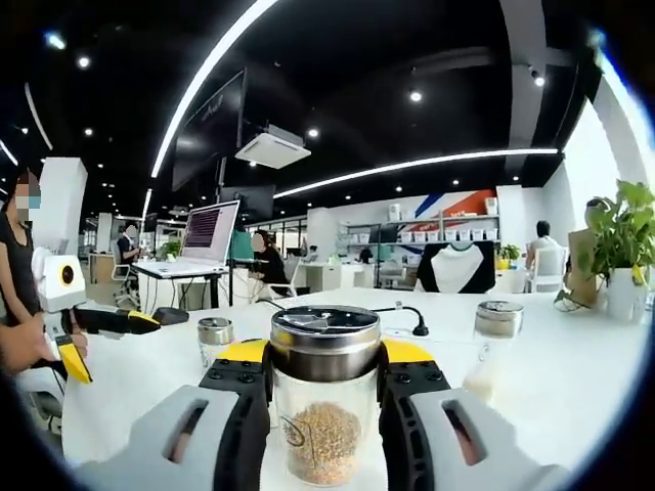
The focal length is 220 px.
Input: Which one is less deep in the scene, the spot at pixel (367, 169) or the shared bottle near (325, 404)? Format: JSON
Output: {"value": "shared bottle near (325, 404)"}
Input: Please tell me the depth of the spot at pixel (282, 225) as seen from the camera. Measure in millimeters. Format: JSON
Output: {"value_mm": 5950}
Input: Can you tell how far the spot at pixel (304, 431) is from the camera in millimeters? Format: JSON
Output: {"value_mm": 76}
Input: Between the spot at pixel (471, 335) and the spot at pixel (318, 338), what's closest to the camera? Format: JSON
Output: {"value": "spot at pixel (318, 338)"}
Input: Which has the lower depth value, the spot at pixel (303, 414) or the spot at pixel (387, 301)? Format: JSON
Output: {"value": "spot at pixel (303, 414)"}
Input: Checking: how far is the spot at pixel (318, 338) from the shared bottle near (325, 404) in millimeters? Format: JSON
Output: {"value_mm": 35}
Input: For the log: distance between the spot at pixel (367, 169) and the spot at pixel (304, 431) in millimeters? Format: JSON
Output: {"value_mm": 4178}
